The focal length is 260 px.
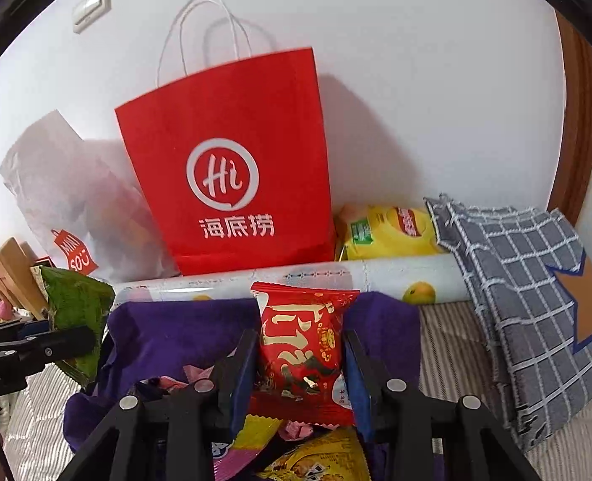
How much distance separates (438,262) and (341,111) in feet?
0.758

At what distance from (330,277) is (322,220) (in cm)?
6.2

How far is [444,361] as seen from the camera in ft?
0.687

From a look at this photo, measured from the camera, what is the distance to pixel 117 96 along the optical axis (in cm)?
29.3

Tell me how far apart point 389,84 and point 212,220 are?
29.2 cm

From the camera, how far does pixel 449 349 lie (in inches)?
8.64

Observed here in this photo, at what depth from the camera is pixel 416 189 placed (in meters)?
0.366

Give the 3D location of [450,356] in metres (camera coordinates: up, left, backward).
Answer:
(-0.115, -0.161, -0.212)

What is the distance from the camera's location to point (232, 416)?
63 mm

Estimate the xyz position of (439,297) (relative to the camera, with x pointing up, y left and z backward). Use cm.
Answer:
(-6.1, -16.3, -25.5)

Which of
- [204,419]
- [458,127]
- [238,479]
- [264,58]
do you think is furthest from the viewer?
[458,127]

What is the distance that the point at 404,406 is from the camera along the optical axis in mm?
59

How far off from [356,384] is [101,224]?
0.362 m

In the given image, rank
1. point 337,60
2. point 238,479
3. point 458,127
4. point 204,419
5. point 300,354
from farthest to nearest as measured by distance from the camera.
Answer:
point 458,127 → point 337,60 → point 238,479 → point 300,354 → point 204,419

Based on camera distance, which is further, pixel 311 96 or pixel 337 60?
pixel 337 60

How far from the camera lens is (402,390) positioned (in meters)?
0.067

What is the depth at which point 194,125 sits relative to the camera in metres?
0.231

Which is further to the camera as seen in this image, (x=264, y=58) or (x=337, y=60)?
(x=337, y=60)

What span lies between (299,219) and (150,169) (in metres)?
0.187

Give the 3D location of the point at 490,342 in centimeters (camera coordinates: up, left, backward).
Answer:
(-9.3, -19.1, -18.4)

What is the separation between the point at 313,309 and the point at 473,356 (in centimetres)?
22.2

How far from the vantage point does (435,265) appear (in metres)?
0.265

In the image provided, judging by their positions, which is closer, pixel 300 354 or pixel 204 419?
pixel 204 419
